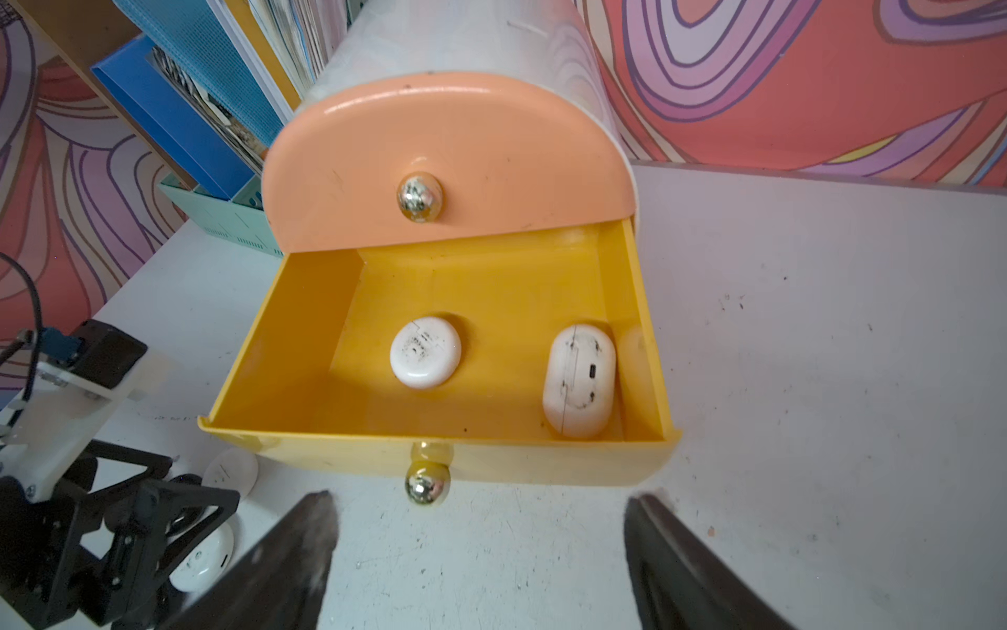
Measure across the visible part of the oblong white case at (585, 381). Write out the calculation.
Physical span ≈ 4.0 cm
Opposite edges: (545, 378), (614, 384)
Span in pixels = √((614 − 545)² + (384 − 378)²) = 69 px
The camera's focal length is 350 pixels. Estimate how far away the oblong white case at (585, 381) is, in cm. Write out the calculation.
Distance from the camera = focal length × physical span / span in pixels = 350 × 4.0 / 69 = 20.3 cm
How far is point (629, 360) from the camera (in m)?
0.188
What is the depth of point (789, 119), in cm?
40.8
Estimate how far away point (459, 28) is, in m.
0.179
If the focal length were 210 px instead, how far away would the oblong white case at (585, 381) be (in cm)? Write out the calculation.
Distance from the camera = focal length × physical span / span in pixels = 210 × 4.0 / 69 = 12.2 cm
